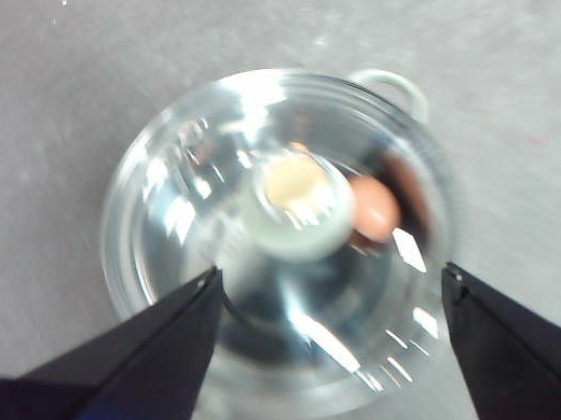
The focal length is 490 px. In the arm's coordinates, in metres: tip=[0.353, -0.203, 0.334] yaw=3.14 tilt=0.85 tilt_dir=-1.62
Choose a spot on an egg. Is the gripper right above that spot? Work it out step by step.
Egg: pixel (375, 208)
Where the gripper would land: (318, 372)
Error right in the picture ≈ 0.047 m
Error up in the picture ≈ 0.133 m
Picture right, in the arm's axes = (cos(yaw), sin(yaw)) = (cos(3.14), sin(3.14)) = (-1.000, 0.002)
Picture up, in the arm's axes = (-sin(yaw), cos(yaw)) = (-0.002, -1.000)
Move = error right × picture right + error up × picture up = 0.047 × (-1.000, 0.002) + 0.133 × (-0.002, -1.000) = (-0.047, -0.133) m
Target = tip + move = (0.353, -0.203) + (-0.047, -0.133) = (0.306, -0.336) m
Length of the move = √((-0.047)² + (-0.133)²) = 0.141 m
Lined up (within 0.02 m)? 0.141 ≥ 0.02, so no
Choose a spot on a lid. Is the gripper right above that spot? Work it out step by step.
Lid: pixel (287, 179)
Where the gripper would land: (318, 372)
Error right in the picture ≈ -0.020 m
Error up in the picture ≈ 0.096 m
Picture right, in the arm's axes = (cos(yaw), sin(yaw)) = (cos(3.14), sin(3.14)) = (-1.000, 0.002)
Picture up, in the arm's axes = (-sin(yaw), cos(yaw)) = (-0.002, -1.000)
Move = error right × picture right + error up × picture up = -0.020 × (-1.000, 0.002) + 0.096 × (-0.002, -1.000) = (0.020, -0.096) m
Target = tip + move = (0.353, -0.203) + (0.020, -0.096) = (0.373, -0.299) m
Length of the move = √(0.020² + (-0.096)²) = 0.098 m
Lined up (within 0.02 m)? 0.098 ≥ 0.02, so no
